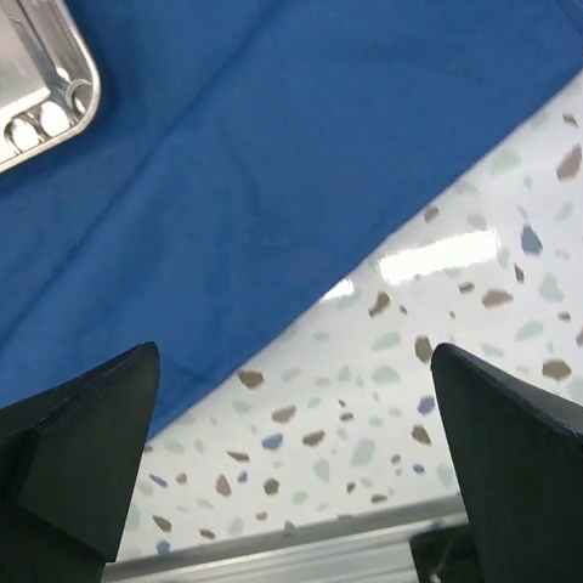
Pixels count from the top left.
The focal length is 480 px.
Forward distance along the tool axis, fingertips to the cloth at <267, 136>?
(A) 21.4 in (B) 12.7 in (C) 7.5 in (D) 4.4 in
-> C
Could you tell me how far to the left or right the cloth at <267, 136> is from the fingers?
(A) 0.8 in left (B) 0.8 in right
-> A
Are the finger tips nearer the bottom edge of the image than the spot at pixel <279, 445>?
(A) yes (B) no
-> B
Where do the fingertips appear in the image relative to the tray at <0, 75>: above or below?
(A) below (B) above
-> A
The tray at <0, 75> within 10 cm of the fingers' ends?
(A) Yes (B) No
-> B
